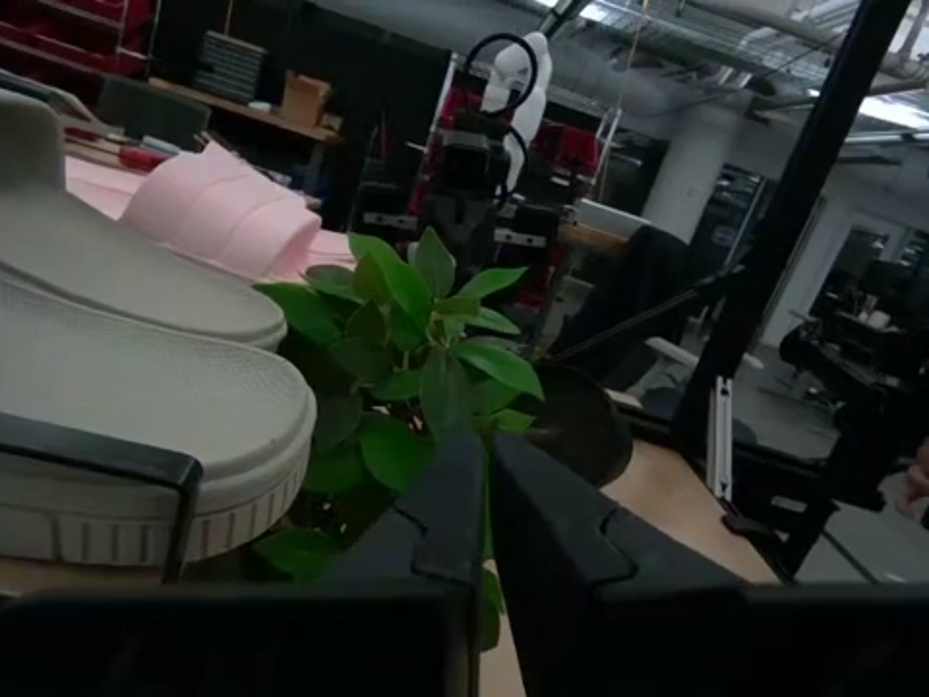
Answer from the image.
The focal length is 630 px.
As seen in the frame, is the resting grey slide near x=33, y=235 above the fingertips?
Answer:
yes
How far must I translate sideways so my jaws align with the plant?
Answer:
1.7 cm to the left
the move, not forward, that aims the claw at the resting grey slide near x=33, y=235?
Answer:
17.2 cm to the left, 1.5 cm up
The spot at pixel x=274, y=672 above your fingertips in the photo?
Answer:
no
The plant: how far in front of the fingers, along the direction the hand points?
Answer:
15.4 cm
